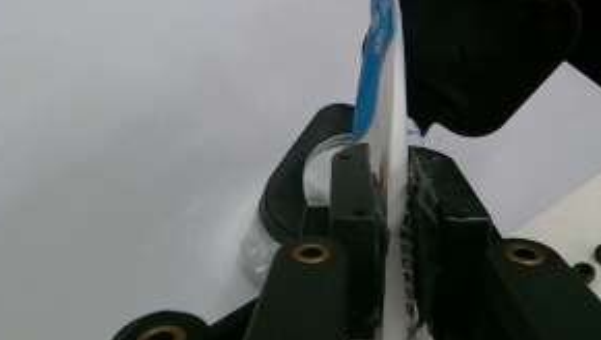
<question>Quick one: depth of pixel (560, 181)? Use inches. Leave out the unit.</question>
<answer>13</answer>
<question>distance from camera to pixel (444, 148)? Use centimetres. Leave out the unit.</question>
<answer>32</answer>
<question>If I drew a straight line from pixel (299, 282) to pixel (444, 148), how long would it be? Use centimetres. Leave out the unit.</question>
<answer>28</answer>
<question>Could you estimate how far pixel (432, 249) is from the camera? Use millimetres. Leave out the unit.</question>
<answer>80</answer>
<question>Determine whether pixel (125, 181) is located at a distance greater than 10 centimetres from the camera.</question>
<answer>Yes</answer>
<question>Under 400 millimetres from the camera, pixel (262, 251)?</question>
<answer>Yes</answer>
